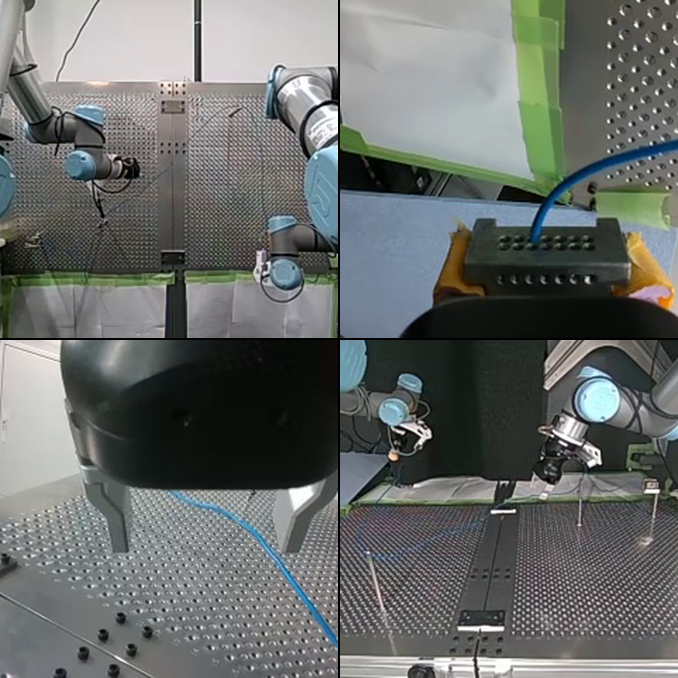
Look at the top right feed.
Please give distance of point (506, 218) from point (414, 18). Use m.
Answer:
Measured point to point, point (506, 218) and point (414, 18) are 0.25 meters apart.
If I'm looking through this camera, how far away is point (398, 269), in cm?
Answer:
Point (398, 269) lies at roughly 69 centimeters from the camera.
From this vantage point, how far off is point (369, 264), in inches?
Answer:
In this image, the depth of point (369, 264) is roughly 27 inches.
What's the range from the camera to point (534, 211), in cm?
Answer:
The camera is separated from point (534, 211) by 54 centimeters.
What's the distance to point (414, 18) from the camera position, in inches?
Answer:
Looking through the camera, point (414, 18) is about 17 inches away.
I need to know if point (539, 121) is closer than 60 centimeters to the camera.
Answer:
yes
